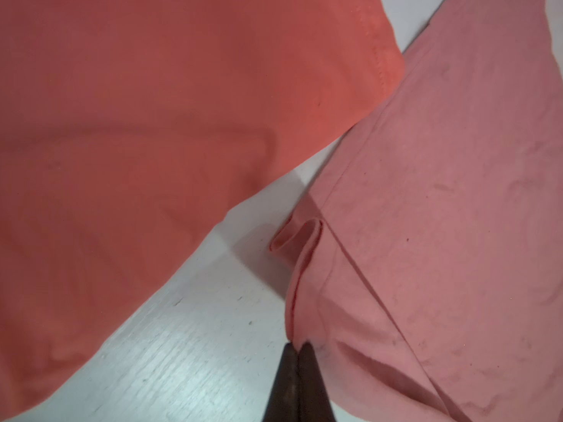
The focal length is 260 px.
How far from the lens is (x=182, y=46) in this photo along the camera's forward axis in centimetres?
11.6

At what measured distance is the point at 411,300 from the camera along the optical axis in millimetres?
218

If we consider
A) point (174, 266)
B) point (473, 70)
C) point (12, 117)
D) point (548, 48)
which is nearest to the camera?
point (12, 117)

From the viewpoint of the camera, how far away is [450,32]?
0.723 ft

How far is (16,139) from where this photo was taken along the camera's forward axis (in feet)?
0.321

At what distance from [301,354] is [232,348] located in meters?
0.083

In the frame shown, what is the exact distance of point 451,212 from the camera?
0.773ft

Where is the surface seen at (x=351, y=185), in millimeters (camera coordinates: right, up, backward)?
(51, 17, -183)

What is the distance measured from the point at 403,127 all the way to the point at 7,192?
0.229 meters

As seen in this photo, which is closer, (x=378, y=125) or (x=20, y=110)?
(x=20, y=110)

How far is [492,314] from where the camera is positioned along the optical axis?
0.918 ft

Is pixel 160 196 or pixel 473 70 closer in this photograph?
pixel 160 196

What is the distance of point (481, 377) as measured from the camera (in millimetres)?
275

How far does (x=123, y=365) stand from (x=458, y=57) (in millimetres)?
326

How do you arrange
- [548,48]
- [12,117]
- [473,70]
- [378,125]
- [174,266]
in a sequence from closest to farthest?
[12,117] < [174,266] < [378,125] < [473,70] < [548,48]

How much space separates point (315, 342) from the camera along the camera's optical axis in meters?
0.170

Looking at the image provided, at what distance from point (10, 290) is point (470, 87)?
0.341 meters

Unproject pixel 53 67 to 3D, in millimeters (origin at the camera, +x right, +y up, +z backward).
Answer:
(-83, 49, -100)

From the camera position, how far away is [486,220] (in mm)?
263

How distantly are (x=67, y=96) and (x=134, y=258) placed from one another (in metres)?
0.064

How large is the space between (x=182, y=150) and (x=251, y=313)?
0.311 ft

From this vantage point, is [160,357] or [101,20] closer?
[101,20]

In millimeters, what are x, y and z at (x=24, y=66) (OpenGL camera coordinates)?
(-90, 47, -96)
